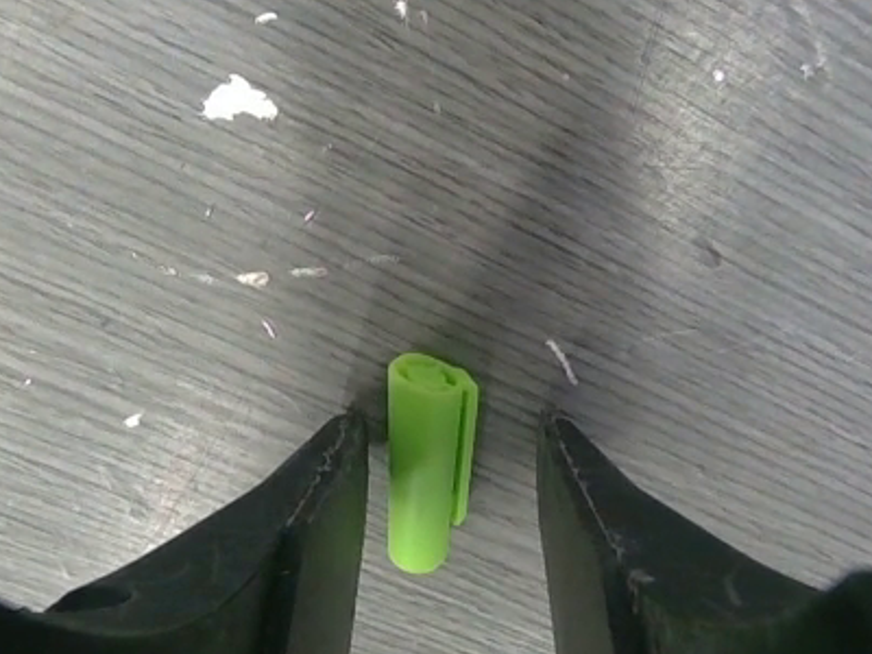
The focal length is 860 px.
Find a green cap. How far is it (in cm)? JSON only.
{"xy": [432, 397], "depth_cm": 13.6}
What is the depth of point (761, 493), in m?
0.155
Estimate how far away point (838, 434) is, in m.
0.148
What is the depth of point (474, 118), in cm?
12.2
